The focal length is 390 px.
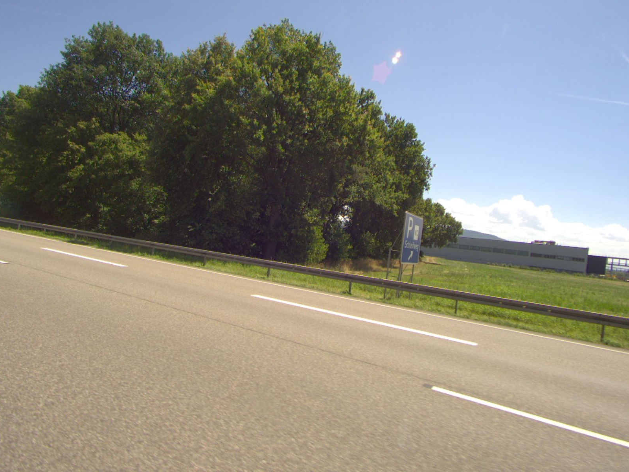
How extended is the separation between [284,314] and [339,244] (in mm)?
30655

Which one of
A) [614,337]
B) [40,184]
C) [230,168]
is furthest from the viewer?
[40,184]

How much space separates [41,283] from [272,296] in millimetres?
5797

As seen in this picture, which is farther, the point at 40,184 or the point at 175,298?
the point at 40,184

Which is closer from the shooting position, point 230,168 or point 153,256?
point 153,256

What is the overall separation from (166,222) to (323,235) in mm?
15470

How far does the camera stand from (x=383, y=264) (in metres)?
63.7

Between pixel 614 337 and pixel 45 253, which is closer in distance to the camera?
pixel 614 337

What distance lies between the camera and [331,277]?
51.7 ft

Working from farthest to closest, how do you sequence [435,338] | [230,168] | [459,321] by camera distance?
[230,168]
[459,321]
[435,338]

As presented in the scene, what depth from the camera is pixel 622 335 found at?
1285 centimetres

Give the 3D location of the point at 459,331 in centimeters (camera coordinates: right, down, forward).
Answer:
(360, 229, 980)

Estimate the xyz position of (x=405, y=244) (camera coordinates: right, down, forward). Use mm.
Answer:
(3625, 311, 15697)

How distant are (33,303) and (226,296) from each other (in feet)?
15.1

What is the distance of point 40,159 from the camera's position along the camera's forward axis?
33906 millimetres

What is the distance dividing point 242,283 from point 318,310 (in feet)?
15.5

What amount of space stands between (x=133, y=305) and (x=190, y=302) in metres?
1.43

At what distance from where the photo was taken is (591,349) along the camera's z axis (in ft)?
32.5

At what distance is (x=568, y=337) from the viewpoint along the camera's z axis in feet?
37.9

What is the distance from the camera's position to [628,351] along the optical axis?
10369 millimetres

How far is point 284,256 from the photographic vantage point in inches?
1189

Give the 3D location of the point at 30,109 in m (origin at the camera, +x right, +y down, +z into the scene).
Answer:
(-33.04, -14.08, 43.84)

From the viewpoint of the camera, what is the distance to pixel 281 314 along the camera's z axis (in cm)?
868
